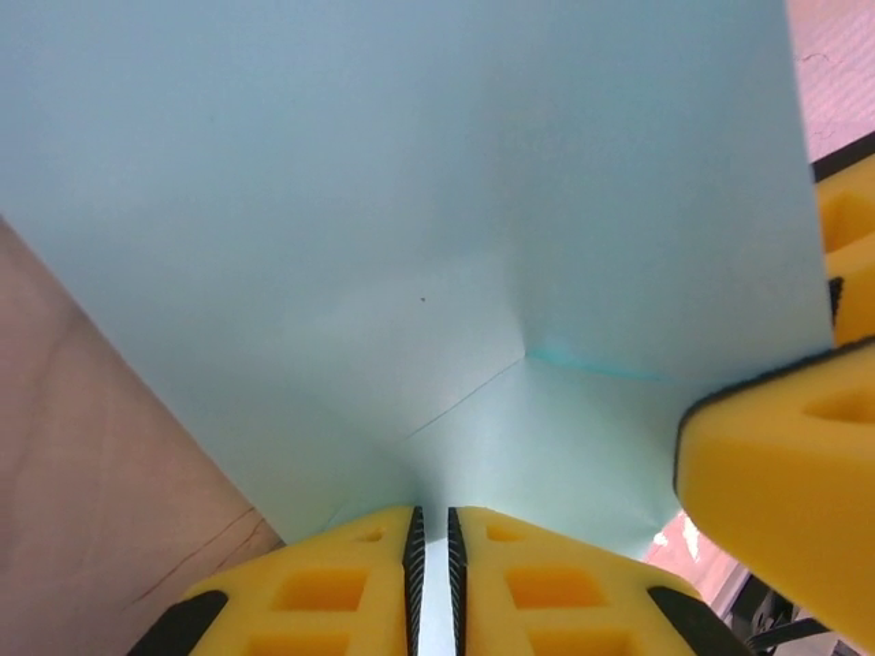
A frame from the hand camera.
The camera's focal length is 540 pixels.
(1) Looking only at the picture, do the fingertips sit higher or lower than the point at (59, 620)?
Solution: Higher.
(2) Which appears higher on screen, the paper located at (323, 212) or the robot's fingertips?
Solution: The paper located at (323, 212).
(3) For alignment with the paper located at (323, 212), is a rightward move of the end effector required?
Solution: Nope.
